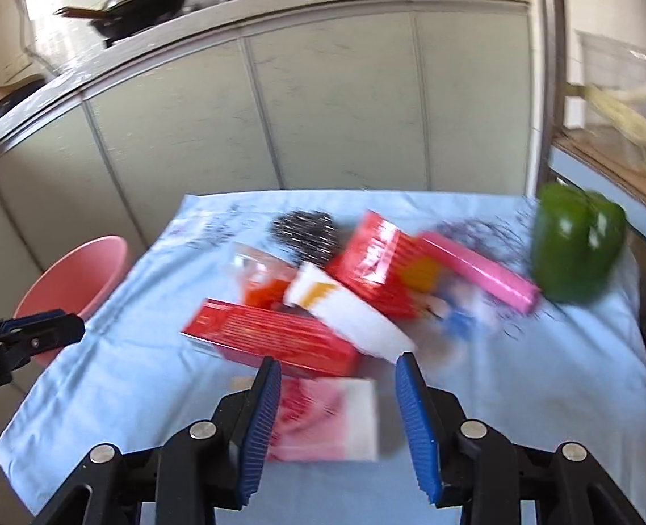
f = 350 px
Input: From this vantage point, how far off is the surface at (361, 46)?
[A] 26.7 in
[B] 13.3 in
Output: [A] 26.7 in
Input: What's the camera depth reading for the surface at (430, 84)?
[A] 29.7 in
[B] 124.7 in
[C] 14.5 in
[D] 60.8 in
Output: [A] 29.7 in
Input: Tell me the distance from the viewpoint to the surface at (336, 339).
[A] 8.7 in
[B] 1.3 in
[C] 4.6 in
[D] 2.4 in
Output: [A] 8.7 in
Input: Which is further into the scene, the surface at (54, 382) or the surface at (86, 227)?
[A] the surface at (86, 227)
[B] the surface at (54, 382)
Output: [A] the surface at (86, 227)
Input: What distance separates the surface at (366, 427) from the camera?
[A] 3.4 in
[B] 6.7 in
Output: [B] 6.7 in
